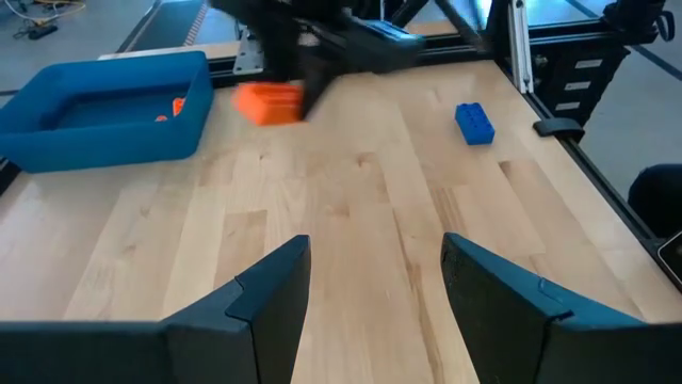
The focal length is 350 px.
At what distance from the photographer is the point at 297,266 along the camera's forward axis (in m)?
0.087

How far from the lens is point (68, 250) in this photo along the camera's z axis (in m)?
0.371

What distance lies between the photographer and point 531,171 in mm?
407

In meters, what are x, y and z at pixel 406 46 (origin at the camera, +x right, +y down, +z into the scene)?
(0.040, -0.096, 0.222)

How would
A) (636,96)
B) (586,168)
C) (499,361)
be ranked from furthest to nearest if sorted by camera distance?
(636,96)
(586,168)
(499,361)

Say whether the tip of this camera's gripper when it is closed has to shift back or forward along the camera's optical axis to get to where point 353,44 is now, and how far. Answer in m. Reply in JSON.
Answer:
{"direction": "forward", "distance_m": 0.108}

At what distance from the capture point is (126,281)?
1.120 ft

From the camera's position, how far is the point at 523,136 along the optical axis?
0.451 m

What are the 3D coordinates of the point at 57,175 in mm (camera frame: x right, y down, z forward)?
(-382, -27, 454)

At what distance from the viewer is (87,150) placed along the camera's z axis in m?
0.432

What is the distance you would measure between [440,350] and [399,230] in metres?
0.123

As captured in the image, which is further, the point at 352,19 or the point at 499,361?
the point at 352,19

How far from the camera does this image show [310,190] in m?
0.410

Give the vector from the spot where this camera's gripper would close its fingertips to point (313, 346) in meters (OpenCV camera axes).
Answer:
(-0.035, 0.107, 0.179)

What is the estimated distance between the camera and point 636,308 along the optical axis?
0.291 meters

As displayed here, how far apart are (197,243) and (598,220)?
421 millimetres

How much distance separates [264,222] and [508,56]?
48.7 centimetres

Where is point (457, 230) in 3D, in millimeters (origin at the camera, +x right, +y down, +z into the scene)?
(118, 37, 357)

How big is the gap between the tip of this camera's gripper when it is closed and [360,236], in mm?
253

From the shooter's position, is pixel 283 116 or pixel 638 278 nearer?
pixel 283 116

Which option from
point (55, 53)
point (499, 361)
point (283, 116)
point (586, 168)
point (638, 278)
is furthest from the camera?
point (55, 53)

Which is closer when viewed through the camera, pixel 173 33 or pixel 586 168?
pixel 586 168

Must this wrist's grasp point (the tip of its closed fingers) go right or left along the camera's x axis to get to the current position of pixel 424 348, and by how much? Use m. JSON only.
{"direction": "right", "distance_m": 0.056}

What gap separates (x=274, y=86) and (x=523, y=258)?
27.7 centimetres

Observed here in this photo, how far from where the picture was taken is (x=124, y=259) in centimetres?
35.8

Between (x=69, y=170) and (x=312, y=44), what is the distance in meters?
0.416

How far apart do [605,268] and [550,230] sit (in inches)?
2.20
